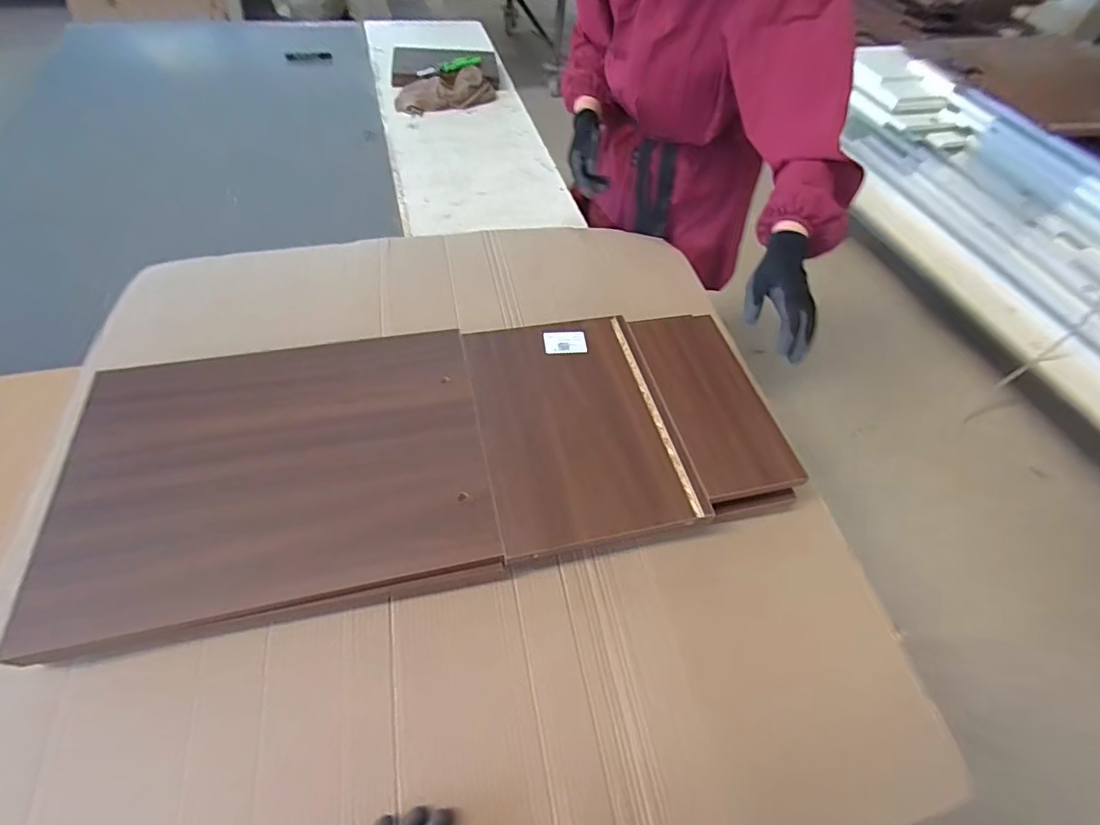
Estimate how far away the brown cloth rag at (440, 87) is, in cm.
145.2
